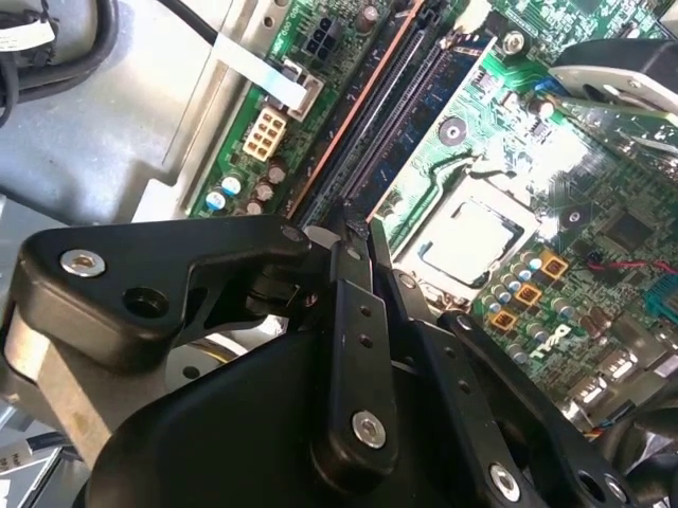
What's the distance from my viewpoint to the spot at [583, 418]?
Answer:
Looks like 24.5 centimeters.
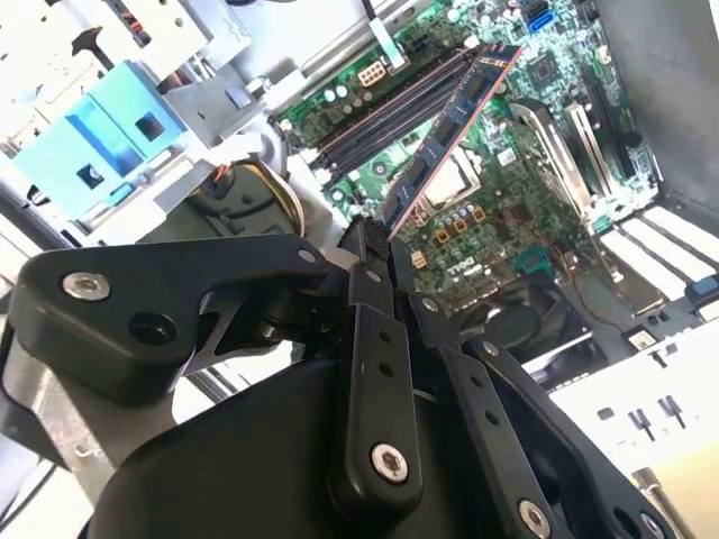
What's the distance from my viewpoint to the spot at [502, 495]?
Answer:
Looks like 6.5 centimeters.
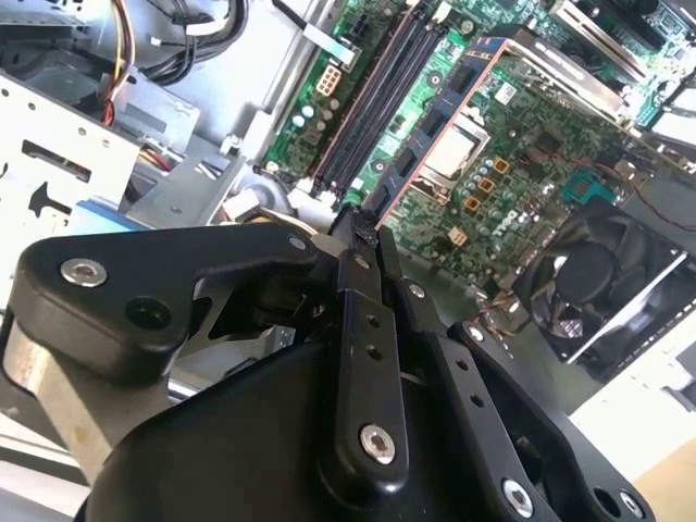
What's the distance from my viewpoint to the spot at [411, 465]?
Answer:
Looks like 7.0 centimeters.
